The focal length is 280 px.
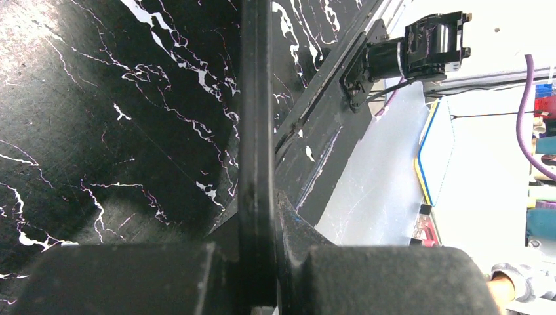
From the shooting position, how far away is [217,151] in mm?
279

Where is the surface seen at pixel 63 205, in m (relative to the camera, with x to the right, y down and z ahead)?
(-0.142, 0.030, 0.189)

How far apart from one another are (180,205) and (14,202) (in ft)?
0.369

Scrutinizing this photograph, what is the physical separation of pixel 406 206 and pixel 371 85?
13.59 inches

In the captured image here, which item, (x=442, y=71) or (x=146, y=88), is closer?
(x=146, y=88)

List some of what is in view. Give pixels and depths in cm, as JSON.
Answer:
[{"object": "dark strip", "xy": [256, 118], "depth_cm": 7.0}]

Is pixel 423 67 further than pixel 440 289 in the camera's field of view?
Yes

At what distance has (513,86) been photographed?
65.2 centimetres

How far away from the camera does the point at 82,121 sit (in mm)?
196

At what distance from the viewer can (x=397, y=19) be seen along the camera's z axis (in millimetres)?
600

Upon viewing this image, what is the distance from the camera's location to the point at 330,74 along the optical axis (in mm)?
423

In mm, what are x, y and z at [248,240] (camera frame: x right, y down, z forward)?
(-6, 18, 65)

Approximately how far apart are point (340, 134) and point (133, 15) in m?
0.323

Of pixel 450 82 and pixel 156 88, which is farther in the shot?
pixel 450 82

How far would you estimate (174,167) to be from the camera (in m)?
0.247

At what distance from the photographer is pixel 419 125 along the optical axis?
736mm

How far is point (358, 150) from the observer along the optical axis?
0.495 meters

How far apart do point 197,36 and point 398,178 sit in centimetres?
54.5
